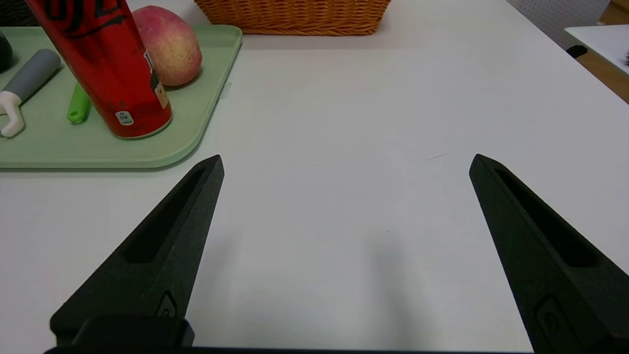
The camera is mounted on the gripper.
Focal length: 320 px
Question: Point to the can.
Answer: (106, 63)

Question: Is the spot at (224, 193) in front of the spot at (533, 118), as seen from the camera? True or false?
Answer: True.

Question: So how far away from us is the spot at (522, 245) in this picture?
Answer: That's 9.0 cm.

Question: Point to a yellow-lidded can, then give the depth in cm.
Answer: There isn't a yellow-lidded can in this view.

